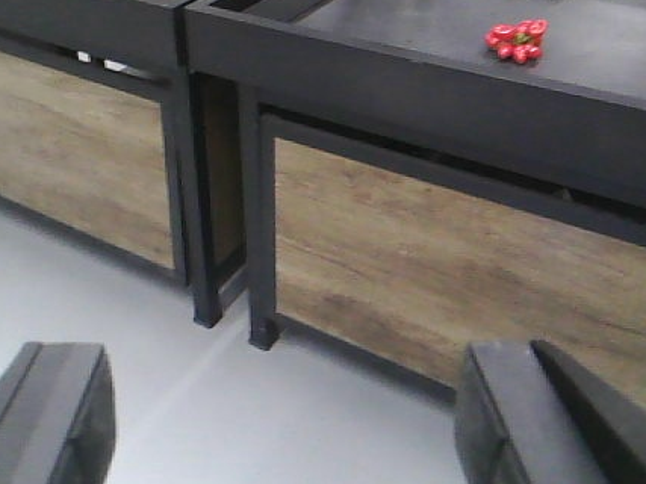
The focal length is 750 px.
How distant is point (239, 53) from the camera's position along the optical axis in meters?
1.05

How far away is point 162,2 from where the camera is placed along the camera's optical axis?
108.3cm

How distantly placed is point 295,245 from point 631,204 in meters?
0.55

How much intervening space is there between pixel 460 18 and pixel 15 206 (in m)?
1.22

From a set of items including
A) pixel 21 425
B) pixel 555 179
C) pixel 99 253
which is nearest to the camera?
pixel 21 425

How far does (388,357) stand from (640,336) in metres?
0.43

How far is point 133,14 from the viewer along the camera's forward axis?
1.11 meters

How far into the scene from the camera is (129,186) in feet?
4.78

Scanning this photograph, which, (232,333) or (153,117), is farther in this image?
(232,333)

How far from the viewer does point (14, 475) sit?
9.5 cm

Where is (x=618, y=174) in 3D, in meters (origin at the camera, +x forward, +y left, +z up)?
(0.878, -0.338, 0.078)

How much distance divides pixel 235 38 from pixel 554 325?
626 millimetres

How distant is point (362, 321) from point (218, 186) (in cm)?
37.3

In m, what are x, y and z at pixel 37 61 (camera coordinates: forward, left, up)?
(1.400, 0.552, 0.349)

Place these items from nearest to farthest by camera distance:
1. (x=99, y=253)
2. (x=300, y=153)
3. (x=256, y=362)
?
(x=300, y=153) < (x=256, y=362) < (x=99, y=253)

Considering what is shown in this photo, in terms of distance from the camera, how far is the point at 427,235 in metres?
1.16

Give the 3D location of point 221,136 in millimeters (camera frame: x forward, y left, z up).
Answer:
(1356, 187, 194)

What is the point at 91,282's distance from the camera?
1678mm

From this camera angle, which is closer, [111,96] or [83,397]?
[83,397]

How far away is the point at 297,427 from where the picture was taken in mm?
1379

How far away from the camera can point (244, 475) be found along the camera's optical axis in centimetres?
129.1

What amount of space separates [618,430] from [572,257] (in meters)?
1.00

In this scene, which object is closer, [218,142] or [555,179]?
[555,179]
